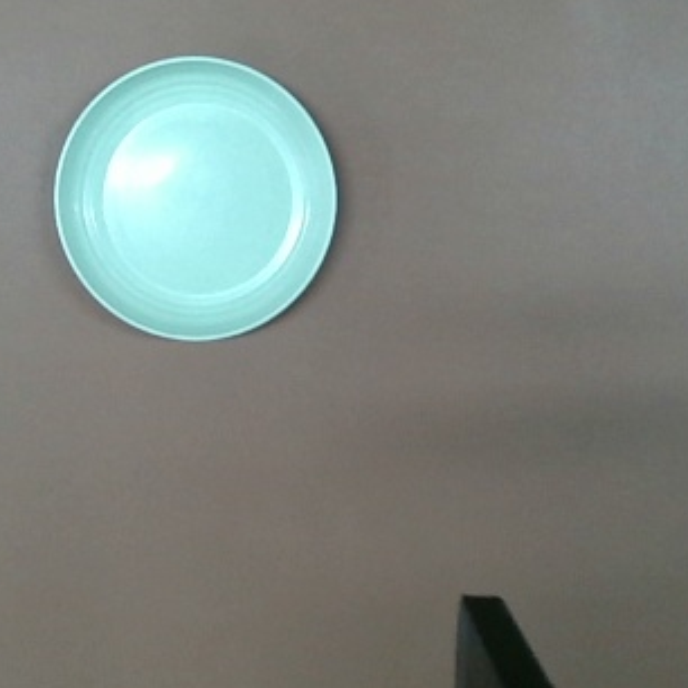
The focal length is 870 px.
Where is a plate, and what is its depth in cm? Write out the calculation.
Pixel: (194, 198)
Edge pixels: (96, 99), (294, 298)
Span in pixels = √((294 - 96)² + (298 - 99)²) = 281 px
Physical span ≈ 19.8 cm
Distance from the camera = focal length · physical span / span in pixels = 870 · 19.8 / 281 = 61.3 cm
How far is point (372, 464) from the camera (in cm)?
66.3
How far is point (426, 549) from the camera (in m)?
0.67
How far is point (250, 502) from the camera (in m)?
0.67
